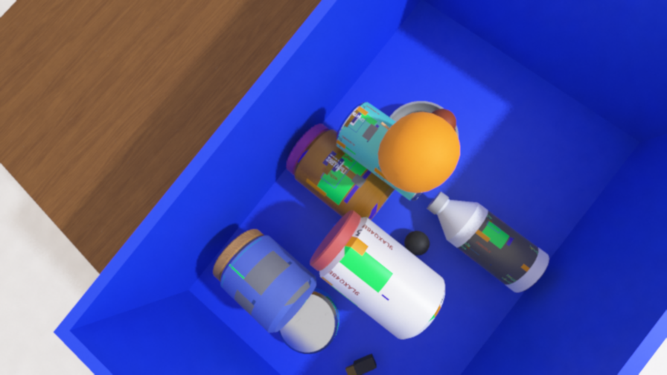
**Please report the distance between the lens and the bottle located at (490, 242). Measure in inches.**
17.4

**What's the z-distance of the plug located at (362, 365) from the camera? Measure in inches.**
19.2

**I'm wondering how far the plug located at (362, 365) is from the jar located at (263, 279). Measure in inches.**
7.7

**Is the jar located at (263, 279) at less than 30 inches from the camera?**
Yes

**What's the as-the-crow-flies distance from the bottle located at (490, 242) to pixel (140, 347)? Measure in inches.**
16.4

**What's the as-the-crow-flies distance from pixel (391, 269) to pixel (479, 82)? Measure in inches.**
12.8

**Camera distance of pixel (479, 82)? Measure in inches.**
20.9

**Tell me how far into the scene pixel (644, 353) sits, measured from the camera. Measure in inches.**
10.9

